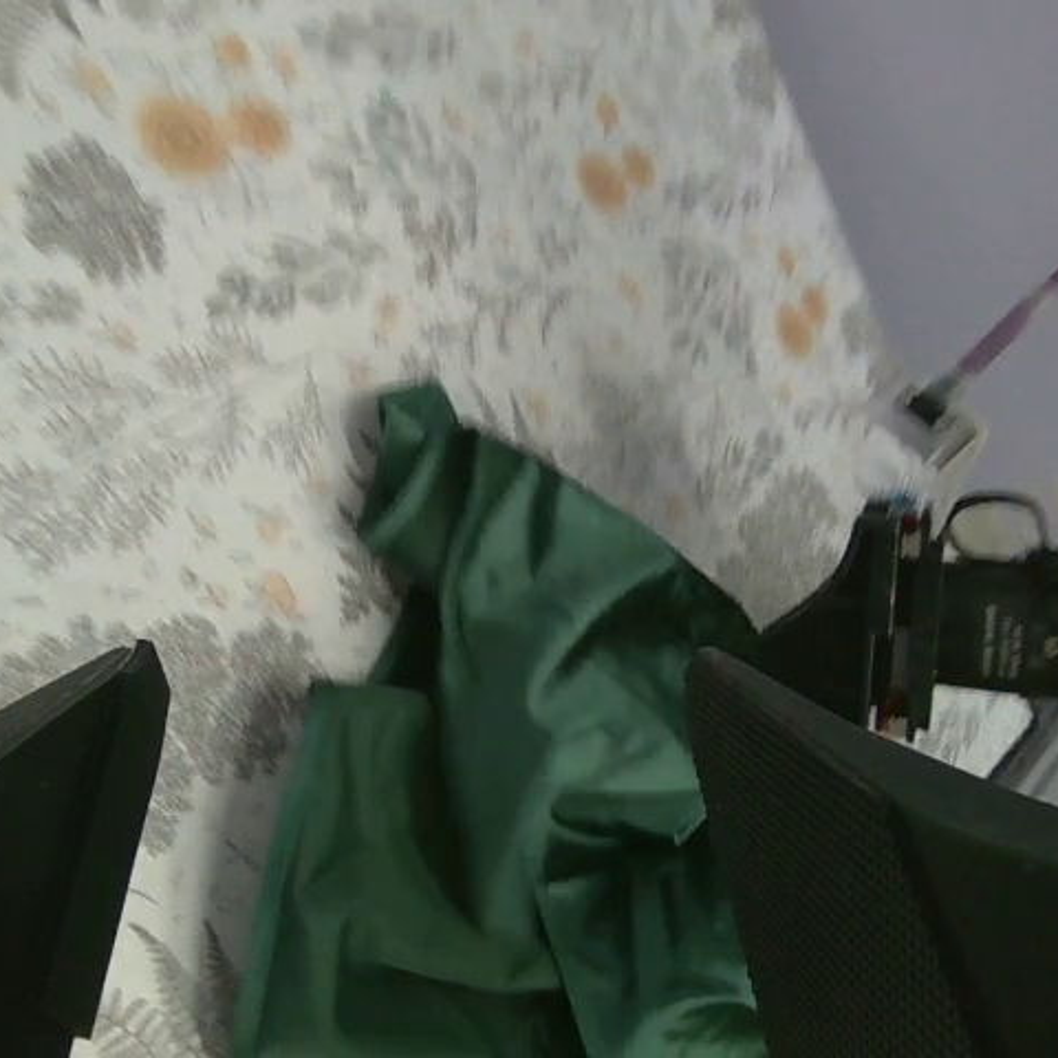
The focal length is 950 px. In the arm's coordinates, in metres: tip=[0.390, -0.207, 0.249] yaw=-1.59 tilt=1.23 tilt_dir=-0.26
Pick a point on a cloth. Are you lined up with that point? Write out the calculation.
Cloth: at (494, 920)
Going straight down, the gripper lands at: (60, 748)
Offset right in the image ≈ 0.170 m
Offset up in the image ≈ -0.063 m
Image right, in the arm's axes = (cos(yaw), sin(yaw)) = (cos(-1.59), sin(-1.59)) = (-0.019, -1.000)
Image up, in the arm's axes = (-sin(yaw), cos(yaw)) = (1.000, -0.019)
Move = offset right × image right + offset up × image up = 0.170 × (-0.019, -1.000) + (-0.063) × (1.000, -0.019) = (-0.066, -0.169) m
New position = tip + move = (0.390, -0.207) + (-0.066, -0.169) = (0.324, -0.376) m
Length of the move = √((-0.066)² + (-0.169)²) = 0.181 m
Lined up (within 0.02 m)? 0.181 ≥ 0.02, so no
